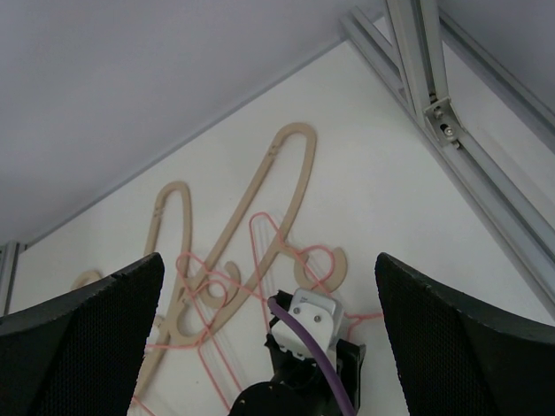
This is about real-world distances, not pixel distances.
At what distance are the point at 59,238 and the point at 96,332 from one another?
3.013ft

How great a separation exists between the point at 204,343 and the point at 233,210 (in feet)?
0.745

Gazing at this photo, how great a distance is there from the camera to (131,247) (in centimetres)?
71.3

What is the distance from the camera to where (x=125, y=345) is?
0.359 ft

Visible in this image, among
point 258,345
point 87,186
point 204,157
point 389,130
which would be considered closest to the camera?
point 258,345

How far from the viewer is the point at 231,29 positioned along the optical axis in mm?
629

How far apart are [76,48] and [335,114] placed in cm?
45.6

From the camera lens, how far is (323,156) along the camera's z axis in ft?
1.893

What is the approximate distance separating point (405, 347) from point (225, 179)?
577mm

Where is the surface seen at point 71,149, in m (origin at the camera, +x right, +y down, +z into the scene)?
(-0.445, -0.127, 0.742)

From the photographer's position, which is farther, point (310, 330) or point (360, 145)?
point (360, 145)

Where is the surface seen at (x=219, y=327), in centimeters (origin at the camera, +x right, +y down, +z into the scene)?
(-9.0, 18.5, 53.2)

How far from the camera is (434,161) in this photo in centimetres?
48.3

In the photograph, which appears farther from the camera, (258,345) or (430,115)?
(258,345)

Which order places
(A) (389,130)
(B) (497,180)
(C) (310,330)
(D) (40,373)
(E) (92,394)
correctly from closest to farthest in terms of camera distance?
(D) (40,373)
(E) (92,394)
(C) (310,330)
(B) (497,180)
(A) (389,130)

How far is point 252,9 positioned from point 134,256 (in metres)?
0.518

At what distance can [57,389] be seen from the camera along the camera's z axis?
0.076 metres

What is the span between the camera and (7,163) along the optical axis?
729 mm

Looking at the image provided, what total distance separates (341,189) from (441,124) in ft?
0.541

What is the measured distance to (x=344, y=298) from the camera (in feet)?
1.517

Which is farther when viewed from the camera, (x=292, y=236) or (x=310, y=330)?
(x=292, y=236)

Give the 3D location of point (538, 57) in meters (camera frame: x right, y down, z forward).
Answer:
(0.332, -0.192, 0.439)

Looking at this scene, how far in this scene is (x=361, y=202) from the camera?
510mm
